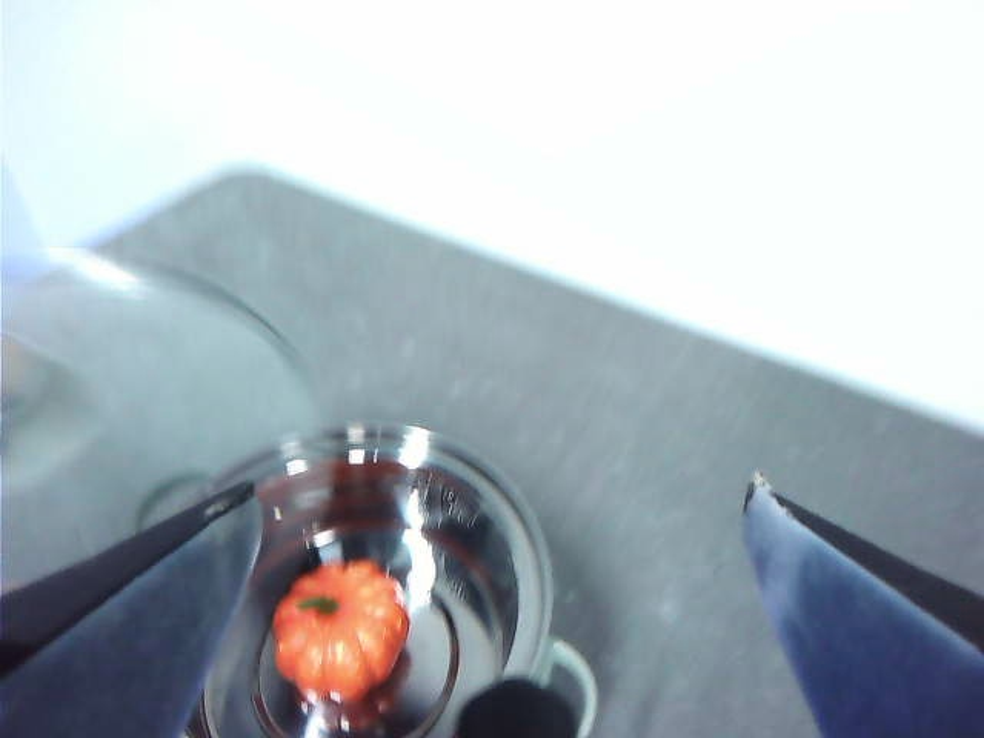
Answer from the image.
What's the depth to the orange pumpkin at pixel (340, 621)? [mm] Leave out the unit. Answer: 405
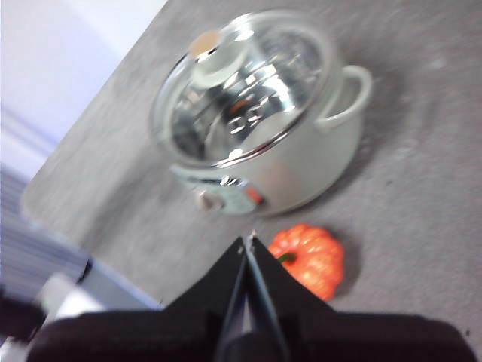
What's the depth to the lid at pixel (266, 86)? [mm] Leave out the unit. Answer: 484
